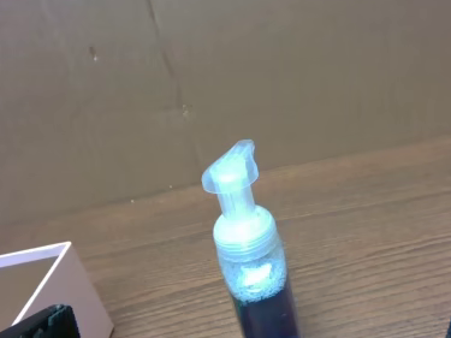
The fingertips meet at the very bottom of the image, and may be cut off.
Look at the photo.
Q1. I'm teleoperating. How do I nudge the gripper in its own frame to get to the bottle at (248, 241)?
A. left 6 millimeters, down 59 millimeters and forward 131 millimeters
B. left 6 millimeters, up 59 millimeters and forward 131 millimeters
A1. A. left 6 millimeters, down 59 millimeters and forward 131 millimeters

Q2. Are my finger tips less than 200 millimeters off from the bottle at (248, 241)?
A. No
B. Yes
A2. B. Yes

